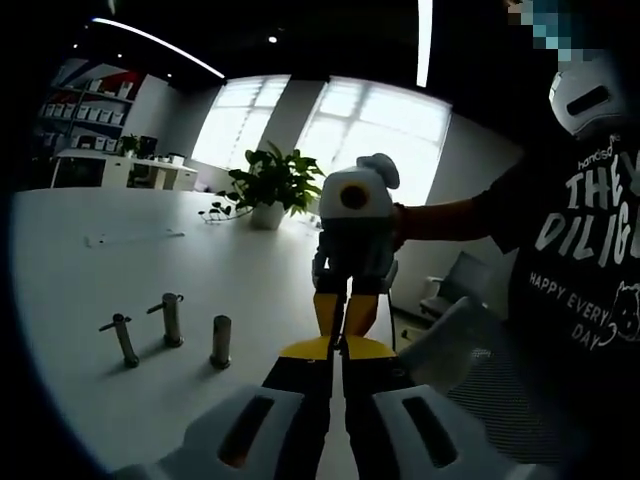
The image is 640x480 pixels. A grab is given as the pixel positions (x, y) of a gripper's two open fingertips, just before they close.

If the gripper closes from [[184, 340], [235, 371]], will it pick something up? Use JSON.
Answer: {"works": false, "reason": "misses"}

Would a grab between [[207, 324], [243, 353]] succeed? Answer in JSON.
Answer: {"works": true}

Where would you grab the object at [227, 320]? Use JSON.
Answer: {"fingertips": [[198, 327], [246, 352]]}

